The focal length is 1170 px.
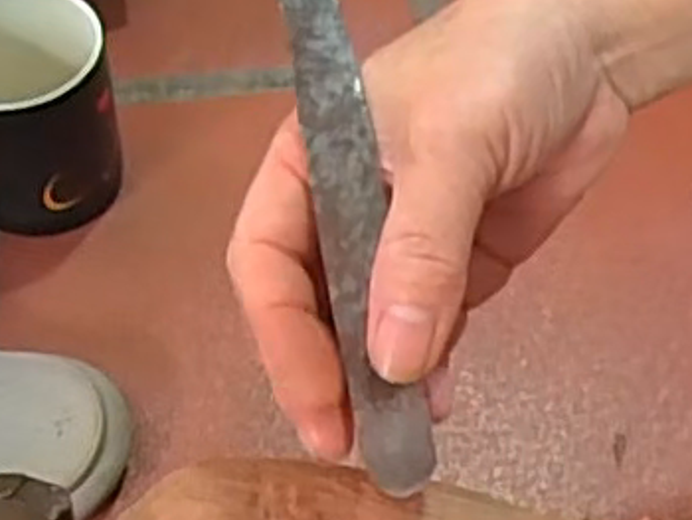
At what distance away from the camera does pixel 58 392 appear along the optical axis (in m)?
0.505

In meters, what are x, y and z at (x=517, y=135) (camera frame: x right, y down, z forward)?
(0.041, -0.030, 0.277)

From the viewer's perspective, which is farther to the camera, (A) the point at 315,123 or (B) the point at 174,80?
(B) the point at 174,80

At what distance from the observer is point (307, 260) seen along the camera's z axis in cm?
29.2

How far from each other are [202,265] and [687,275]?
239 mm

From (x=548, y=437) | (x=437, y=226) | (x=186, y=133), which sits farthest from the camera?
(x=186, y=133)

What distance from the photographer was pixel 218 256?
566mm

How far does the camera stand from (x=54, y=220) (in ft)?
1.860

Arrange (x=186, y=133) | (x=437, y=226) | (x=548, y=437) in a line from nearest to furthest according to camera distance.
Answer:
1. (x=437, y=226)
2. (x=548, y=437)
3. (x=186, y=133)

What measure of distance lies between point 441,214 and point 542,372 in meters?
0.289

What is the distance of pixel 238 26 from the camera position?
0.655 metres

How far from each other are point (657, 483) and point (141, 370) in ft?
0.773

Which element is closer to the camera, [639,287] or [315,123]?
[315,123]

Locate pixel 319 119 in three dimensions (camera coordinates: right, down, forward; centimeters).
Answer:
(-0.7, -3.6, 29.5)

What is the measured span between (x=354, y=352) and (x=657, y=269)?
1.107 ft

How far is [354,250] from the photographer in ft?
0.936

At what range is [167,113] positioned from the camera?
0.630 m

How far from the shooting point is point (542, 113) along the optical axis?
0.282 meters

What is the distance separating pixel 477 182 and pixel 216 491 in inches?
4.35

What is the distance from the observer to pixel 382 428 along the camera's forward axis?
27.6 centimetres

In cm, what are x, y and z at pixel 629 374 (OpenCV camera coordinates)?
(13.3, 5.3, 55.0)

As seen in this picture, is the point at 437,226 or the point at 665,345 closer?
the point at 437,226

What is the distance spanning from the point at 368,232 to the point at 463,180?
0.097 feet
